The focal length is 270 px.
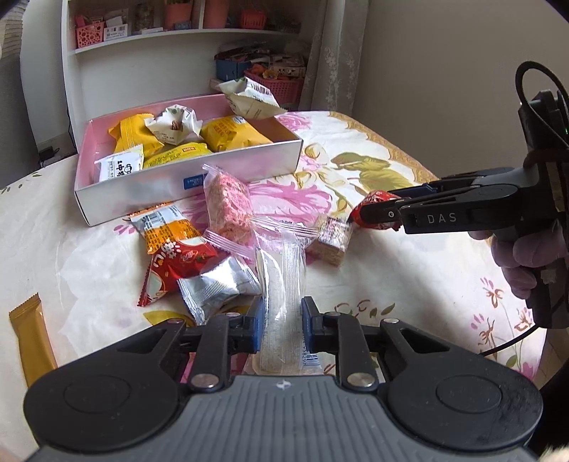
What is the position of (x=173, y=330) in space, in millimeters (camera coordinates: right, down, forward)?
(-38, 31, 84)

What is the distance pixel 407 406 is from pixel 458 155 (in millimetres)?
929

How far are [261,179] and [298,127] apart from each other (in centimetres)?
19.1

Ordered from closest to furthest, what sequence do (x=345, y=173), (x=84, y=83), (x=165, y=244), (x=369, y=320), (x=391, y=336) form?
1. (x=391, y=336)
2. (x=165, y=244)
3. (x=369, y=320)
4. (x=345, y=173)
5. (x=84, y=83)

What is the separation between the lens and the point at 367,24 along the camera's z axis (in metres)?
0.722

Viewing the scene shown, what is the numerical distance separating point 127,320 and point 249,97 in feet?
0.898

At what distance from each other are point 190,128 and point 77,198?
165mm

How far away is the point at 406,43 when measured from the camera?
2.172ft

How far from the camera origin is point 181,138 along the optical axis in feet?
1.013

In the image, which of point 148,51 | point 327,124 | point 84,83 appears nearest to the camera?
point 327,124

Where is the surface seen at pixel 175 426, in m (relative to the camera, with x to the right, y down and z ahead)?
(-0.023, 0.039, 0.043)

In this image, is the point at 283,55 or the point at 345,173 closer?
the point at 345,173

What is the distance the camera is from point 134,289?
0.185 metres

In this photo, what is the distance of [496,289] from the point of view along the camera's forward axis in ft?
0.793

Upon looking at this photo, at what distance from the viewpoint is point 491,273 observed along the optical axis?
25.8cm

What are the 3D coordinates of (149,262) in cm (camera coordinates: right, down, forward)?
(-11.3, 1.7, 20.5)

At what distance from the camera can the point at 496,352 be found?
7.23 inches

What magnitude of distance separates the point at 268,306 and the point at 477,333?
21.3 centimetres

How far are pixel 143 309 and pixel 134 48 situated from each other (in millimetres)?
1142

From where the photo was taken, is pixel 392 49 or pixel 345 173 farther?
pixel 392 49

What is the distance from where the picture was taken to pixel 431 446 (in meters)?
0.035

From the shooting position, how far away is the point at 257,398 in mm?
54

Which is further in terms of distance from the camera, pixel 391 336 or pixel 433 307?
pixel 433 307
